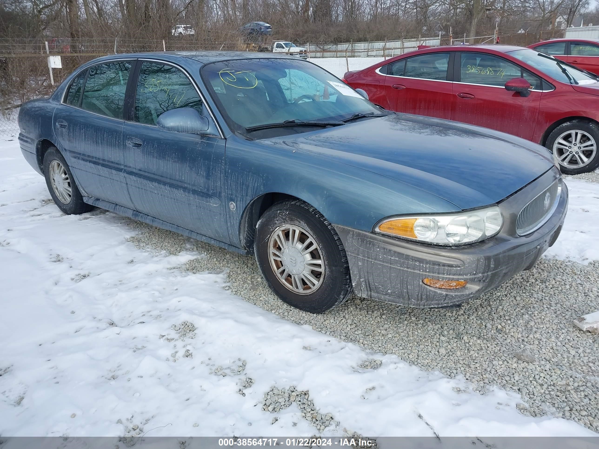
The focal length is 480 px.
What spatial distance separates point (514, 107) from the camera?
5945 mm

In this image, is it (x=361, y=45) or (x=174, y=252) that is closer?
(x=174, y=252)

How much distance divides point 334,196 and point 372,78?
4955 mm

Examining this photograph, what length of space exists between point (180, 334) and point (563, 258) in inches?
117

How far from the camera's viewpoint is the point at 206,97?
332 centimetres

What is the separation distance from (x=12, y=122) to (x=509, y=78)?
34.2 ft

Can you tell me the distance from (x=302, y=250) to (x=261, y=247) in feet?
1.16

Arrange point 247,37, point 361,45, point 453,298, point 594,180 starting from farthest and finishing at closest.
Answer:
point 361,45
point 247,37
point 594,180
point 453,298

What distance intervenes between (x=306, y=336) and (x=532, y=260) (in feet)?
4.60

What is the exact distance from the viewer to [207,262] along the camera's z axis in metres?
3.89

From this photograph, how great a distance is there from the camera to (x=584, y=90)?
223 inches

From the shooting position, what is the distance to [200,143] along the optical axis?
331 cm

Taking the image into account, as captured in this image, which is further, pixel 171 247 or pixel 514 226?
pixel 171 247

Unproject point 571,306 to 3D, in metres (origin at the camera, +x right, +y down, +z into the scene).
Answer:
(1.76, 0.53, 3.07)

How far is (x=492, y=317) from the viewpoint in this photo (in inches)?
117

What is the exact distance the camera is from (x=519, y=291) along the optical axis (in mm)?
3277

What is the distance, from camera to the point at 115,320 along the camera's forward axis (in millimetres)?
3070

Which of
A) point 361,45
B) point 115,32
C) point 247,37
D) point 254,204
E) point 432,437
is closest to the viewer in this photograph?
point 432,437

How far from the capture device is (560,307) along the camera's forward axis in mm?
3076

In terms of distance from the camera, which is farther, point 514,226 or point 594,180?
point 594,180

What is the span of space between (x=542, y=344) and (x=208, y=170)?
91.8 inches

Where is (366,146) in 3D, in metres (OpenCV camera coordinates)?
(0.42, -0.49, 3.00)

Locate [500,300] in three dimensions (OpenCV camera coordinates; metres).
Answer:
(1.34, 0.51, 3.17)
